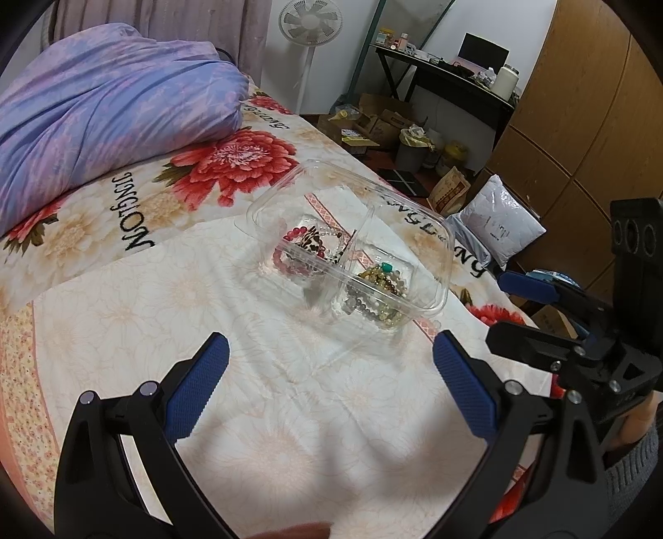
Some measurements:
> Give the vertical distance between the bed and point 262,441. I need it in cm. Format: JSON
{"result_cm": 0.0}
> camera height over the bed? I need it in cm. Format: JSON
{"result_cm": 24.2}
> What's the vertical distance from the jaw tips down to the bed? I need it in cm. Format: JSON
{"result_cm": 11.9}
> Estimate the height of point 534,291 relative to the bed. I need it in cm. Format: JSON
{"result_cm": 13.9}
